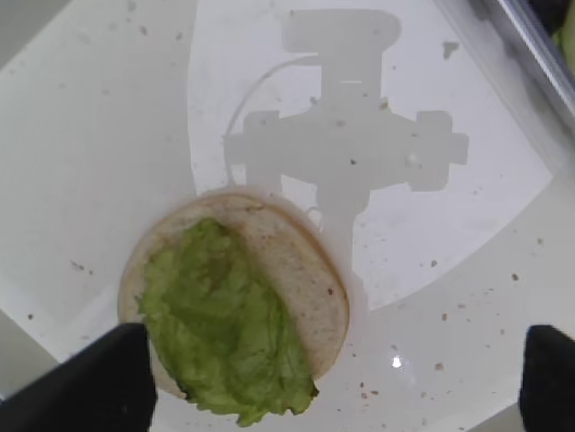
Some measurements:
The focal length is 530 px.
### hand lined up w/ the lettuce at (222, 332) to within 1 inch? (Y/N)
N

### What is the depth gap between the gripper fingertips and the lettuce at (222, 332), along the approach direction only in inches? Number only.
2.7

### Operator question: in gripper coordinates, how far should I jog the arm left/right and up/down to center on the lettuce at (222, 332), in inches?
left 1.7, down 1.5

